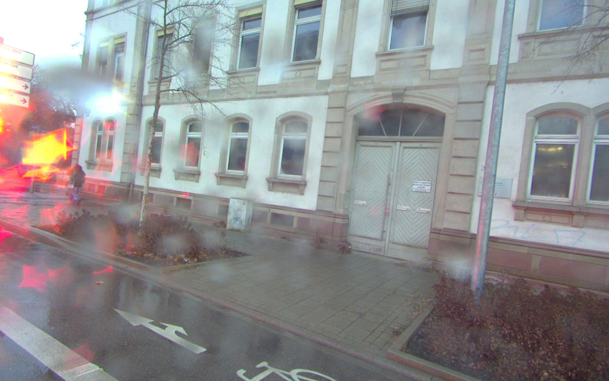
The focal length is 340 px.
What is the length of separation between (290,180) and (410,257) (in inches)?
171

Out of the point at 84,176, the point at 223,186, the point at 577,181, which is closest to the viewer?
the point at 577,181

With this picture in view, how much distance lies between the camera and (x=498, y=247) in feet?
24.7

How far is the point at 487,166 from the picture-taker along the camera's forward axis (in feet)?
26.3

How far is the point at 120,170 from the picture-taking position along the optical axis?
15.6 metres

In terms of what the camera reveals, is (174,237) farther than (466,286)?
Yes

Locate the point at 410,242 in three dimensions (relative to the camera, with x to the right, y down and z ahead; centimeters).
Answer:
(288, 136, 923)

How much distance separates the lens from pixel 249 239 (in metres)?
10.2

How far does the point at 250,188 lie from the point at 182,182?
3.60 meters

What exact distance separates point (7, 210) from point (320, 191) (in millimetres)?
9484

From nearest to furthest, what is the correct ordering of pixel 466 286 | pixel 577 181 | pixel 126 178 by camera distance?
pixel 466 286
pixel 577 181
pixel 126 178

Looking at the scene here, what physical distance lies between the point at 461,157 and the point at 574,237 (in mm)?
2772

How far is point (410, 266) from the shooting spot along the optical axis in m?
8.20

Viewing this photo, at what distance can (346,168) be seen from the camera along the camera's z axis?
9926 mm

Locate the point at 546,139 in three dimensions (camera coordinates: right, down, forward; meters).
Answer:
(5.36, -1.08, 7.62)

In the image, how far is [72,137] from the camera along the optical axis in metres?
15.2

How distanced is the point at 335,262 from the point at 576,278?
494 centimetres

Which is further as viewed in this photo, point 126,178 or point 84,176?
point 126,178

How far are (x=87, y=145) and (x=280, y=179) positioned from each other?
12.2 meters

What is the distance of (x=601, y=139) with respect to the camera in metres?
7.14

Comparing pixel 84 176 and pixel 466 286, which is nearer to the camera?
pixel 466 286

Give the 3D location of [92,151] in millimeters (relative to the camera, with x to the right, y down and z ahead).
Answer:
(-10696, -1881, 17130)

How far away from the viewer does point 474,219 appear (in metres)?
8.08
